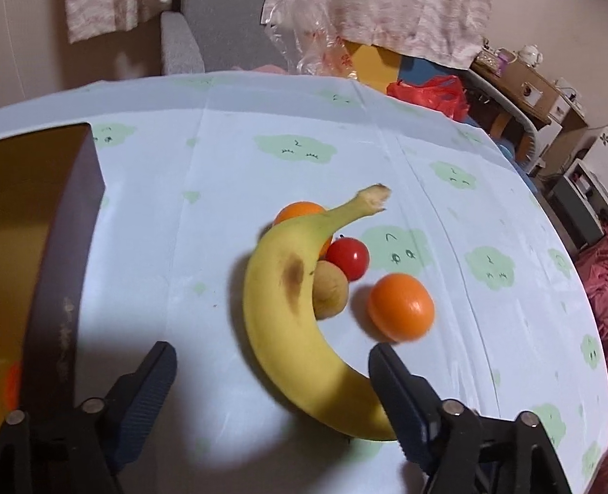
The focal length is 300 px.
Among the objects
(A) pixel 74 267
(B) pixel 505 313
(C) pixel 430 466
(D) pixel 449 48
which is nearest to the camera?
(C) pixel 430 466

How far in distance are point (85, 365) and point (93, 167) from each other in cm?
12.2

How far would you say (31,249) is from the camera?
133 mm

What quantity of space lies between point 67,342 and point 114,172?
13.9 cm

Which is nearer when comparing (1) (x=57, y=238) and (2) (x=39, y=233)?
(1) (x=57, y=238)

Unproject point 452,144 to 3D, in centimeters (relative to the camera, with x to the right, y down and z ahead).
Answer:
(20.3, -13.9, 35.0)

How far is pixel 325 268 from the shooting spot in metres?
0.15

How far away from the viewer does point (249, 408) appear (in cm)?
12.3

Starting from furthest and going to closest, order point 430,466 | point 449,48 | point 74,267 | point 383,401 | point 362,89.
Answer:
point 449,48 > point 362,89 > point 74,267 > point 383,401 > point 430,466

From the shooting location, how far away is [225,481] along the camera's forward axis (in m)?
0.10

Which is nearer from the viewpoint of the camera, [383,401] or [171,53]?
[383,401]

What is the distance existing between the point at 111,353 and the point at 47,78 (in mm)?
1243

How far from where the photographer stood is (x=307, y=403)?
0.375ft

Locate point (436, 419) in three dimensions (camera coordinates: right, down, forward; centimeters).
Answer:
(3.8, 4.6, 6.7)

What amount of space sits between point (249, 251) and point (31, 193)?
18.5 cm

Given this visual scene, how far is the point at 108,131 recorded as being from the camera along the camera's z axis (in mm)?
216

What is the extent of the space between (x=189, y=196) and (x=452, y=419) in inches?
7.58

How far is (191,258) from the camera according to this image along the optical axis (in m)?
0.16

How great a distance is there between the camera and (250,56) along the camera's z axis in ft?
2.44

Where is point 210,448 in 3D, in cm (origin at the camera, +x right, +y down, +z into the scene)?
(-4.0, 9.0, 10.6)

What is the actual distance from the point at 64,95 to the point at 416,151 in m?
0.44

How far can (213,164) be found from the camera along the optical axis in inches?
8.45

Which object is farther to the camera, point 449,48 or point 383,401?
point 449,48
